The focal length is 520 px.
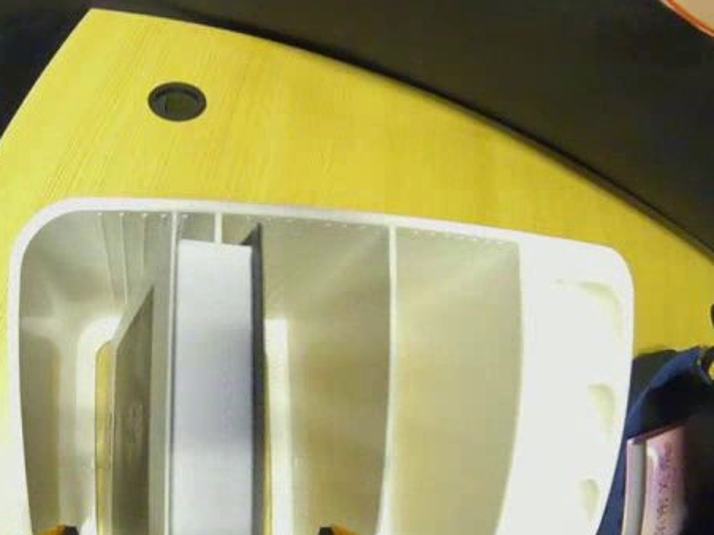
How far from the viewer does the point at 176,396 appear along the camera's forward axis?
12.5 cm

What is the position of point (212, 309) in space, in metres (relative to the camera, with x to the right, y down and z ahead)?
(-0.041, 0.013, 0.140)

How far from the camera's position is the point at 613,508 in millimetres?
450

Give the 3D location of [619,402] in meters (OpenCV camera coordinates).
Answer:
(0.179, 0.088, 0.292)

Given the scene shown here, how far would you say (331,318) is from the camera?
310 millimetres

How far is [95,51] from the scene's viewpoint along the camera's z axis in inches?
16.46

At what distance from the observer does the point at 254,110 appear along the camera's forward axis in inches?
18.12

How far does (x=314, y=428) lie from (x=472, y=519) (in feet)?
0.414

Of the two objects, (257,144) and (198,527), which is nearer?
(198,527)

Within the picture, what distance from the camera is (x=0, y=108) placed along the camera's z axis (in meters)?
0.450

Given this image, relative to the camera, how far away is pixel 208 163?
1.375 ft

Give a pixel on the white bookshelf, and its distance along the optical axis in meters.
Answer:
[445, 393], 0.335 meters

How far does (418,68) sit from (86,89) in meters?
0.328

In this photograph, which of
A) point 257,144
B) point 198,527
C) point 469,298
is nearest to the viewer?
point 198,527

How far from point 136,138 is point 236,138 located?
0.294 ft

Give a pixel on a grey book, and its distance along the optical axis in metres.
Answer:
[209,458], 0.123 metres

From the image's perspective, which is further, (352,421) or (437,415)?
(437,415)

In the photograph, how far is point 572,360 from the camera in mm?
291

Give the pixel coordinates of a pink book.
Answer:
[656,494]

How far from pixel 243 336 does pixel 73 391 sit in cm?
22.9
